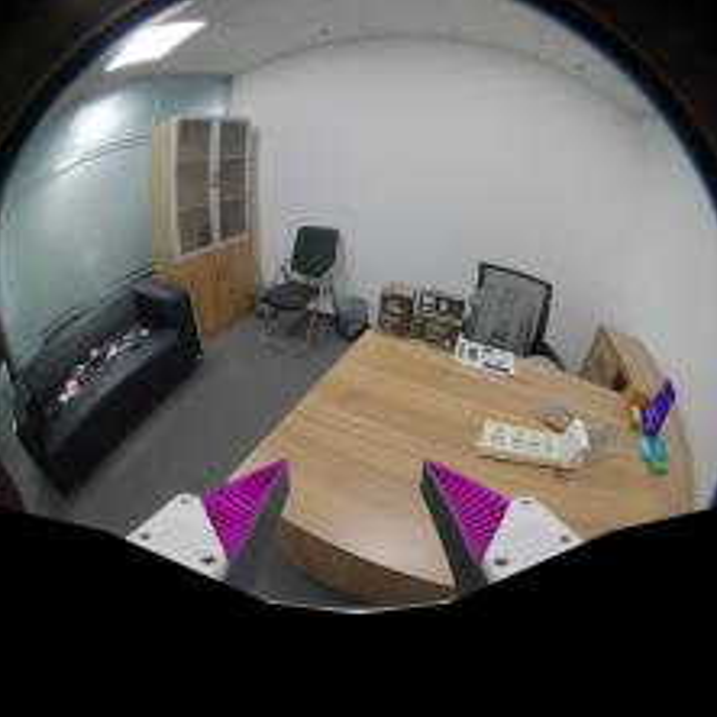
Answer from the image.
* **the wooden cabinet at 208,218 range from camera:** 5 ft
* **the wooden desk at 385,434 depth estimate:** 2 ft
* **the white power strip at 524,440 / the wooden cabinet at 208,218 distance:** 7 ft
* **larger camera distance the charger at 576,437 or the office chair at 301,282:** The office chair
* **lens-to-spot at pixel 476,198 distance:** 5 ft
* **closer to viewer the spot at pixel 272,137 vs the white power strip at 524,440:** The white power strip at 524,440
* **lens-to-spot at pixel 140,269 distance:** 5 ft
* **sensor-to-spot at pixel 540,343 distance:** 4 ft
